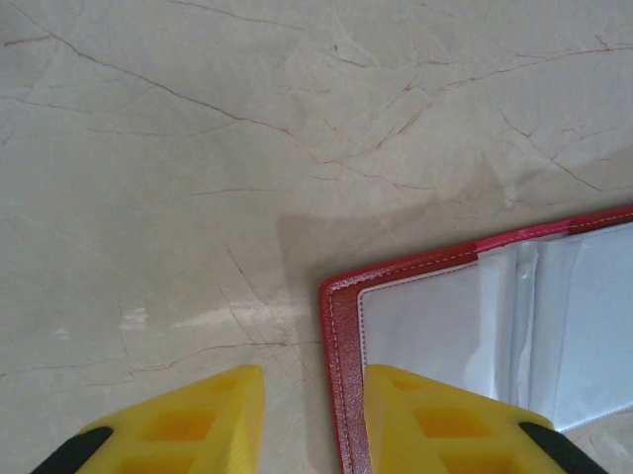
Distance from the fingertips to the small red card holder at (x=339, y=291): 3.8cm.
